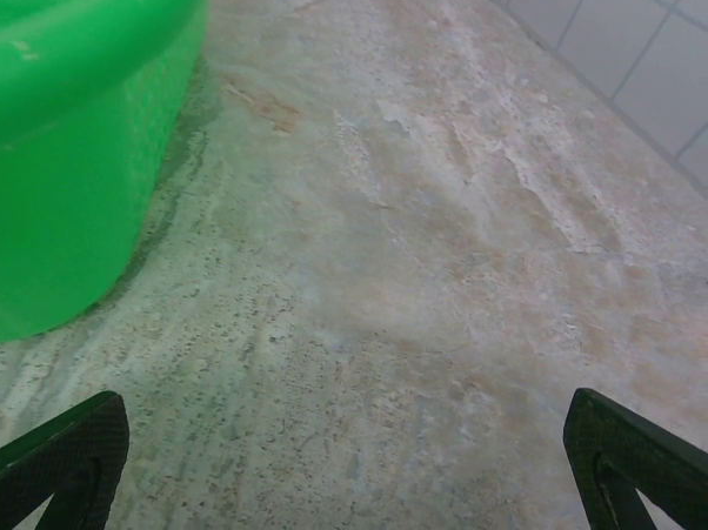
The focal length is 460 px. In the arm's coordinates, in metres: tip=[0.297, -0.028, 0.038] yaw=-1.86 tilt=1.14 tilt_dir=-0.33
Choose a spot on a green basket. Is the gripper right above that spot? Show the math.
Green basket: pixel (49, 142)
Spot straight below the gripper: (333, 460)
Gap right in the image ≈ -0.057 m
Gap up in the image ≈ 0.033 m
Image right, in the arm's axes = (cos(yaw), sin(yaw)) = (cos(-1.86), sin(-1.86)) = (-0.285, -0.958)
Image up, in the arm's axes = (-sin(yaw), cos(yaw)) = (0.958, -0.285)
Move = gap right × image right + gap up × image up = -0.057 × (-0.285, -0.958) + 0.033 × (0.958, -0.285) = (0.048, 0.045) m
Goal = tip + move = (0.297, -0.028) + (0.048, 0.045) = (0.345, 0.017) m
Distance to move = √(0.048² + 0.045²) = 0.066 m
Lined up (within 0.02 m)? 0.066 ≥ 0.02, so no
